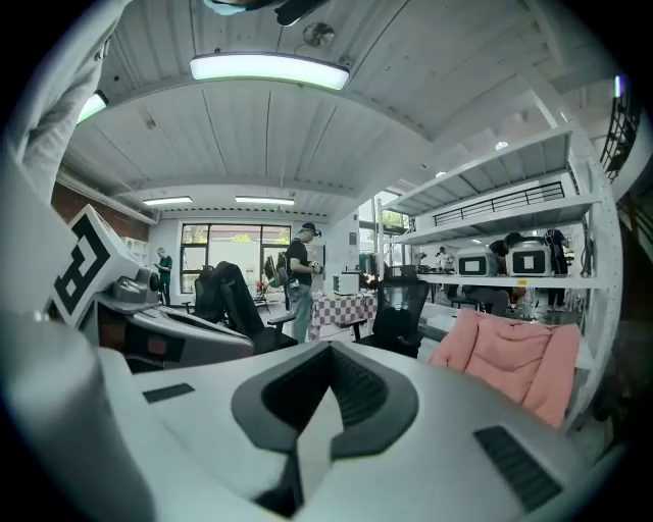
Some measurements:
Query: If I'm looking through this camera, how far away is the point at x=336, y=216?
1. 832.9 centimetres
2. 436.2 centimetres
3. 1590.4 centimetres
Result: 2
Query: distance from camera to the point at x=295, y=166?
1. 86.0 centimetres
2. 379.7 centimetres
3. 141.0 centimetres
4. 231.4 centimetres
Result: 4
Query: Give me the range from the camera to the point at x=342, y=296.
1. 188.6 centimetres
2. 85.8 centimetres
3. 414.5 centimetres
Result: 1
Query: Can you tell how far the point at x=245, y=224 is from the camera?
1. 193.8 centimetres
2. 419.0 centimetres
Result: 2
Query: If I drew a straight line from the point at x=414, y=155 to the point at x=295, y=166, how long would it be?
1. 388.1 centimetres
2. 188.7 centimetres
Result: 2
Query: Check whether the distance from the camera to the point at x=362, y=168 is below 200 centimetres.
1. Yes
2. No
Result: 2
